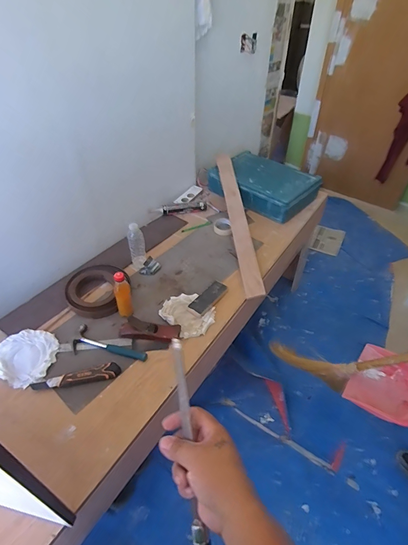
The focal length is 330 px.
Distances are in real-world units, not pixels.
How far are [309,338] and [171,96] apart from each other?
4.362 feet

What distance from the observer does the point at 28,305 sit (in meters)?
1.114

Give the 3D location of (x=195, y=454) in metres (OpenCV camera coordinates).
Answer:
(-0.009, 0.202, 0.362)

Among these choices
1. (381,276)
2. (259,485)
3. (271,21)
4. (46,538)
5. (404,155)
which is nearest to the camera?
(46,538)

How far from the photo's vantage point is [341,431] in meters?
1.407

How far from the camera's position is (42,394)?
0.882 metres

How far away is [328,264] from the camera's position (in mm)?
2176

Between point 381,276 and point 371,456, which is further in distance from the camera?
point 381,276

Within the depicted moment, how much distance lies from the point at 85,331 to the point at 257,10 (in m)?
1.630

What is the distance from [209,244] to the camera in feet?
4.513

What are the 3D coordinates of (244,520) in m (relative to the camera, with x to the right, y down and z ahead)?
(0.040, 0.244, 0.321)

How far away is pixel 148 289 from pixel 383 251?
1876 mm

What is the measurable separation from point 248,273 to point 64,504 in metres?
0.842

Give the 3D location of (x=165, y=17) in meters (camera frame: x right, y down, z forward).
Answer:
(-0.142, -0.947, 1.211)

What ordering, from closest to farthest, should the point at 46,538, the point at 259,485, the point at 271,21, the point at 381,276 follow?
1. the point at 46,538
2. the point at 259,485
3. the point at 271,21
4. the point at 381,276

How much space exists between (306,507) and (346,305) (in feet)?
3.554

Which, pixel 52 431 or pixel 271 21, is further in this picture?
pixel 271 21

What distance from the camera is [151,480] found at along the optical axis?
4.201ft

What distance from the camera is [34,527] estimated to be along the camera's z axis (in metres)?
0.687

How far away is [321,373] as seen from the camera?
4.139 ft

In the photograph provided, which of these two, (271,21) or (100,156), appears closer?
(100,156)

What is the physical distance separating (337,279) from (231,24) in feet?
4.897

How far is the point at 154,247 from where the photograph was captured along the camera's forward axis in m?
1.326
